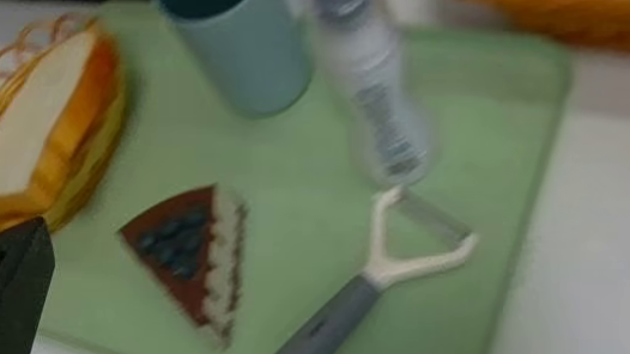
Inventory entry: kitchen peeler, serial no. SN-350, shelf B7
- Find the depth of the surface at [246, 294]. (in metres)
= 0.462
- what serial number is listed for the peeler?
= SN-350
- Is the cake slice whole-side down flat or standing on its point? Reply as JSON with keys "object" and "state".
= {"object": "cake slice", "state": "lying flat"}
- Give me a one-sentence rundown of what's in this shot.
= A blurry view of a green tray on a white surface holding a Y-shaped peeler, a toy-like cake slice with dark berries, a teal cup, a clear bottle and a basket with bread in it.
- Which one's nearer, the surface at [502, 24] or the surface at [393, 37]?
= surface at [393, 37]
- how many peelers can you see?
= just one
- The surface at [246, 294] is how far from the tray @ [465, 343] in metres?
= 0.133
- Tell me whether the tray @ [465, 343] is closer to the camera than the surface at [537, 87].
= yes
